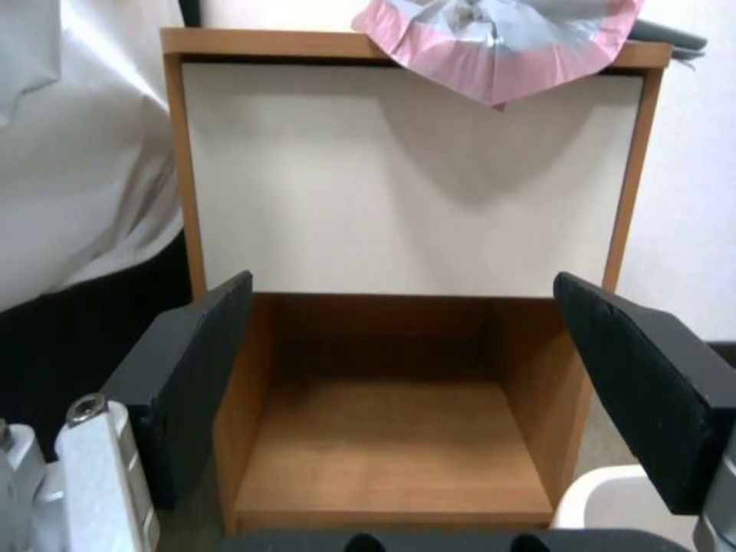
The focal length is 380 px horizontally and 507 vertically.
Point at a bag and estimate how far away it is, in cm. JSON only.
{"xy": [498, 47], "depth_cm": 23.0}
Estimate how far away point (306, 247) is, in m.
0.334
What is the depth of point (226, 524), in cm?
43.6
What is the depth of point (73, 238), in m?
0.262
